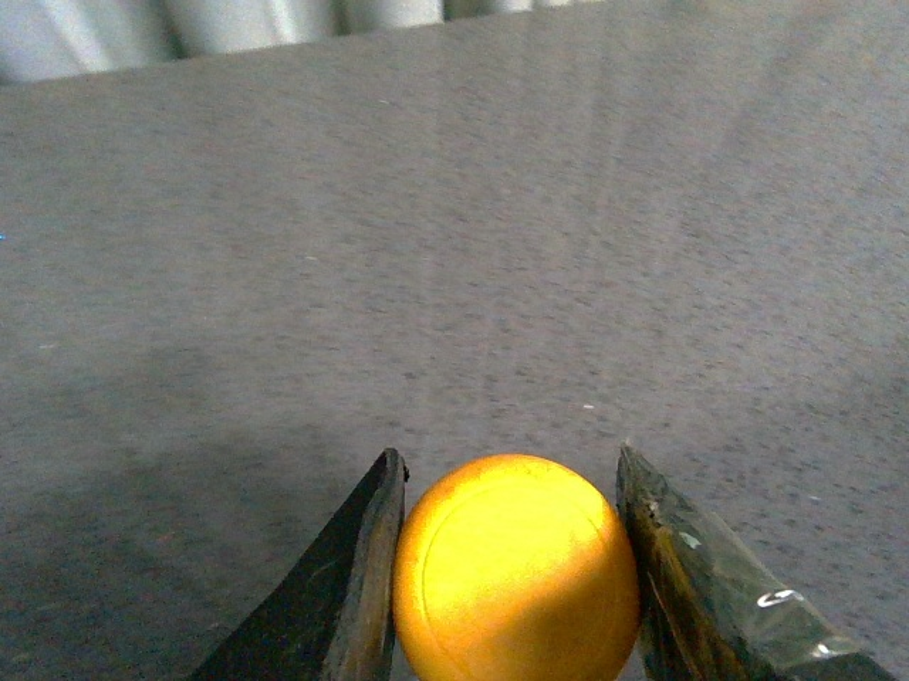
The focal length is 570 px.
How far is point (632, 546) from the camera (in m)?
0.088
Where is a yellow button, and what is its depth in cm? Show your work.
Location: (516, 580)
Edges: (395, 567), (634, 567)
Size in the image = 634 − 395 = 239 px
True size ≈ 3.4 cm
Distance from the camera = focal length × true size ÷ size in the image = 570 × 3.4 ÷ 239 = 8.1 cm
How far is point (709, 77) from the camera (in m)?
0.439
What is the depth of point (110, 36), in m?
0.401
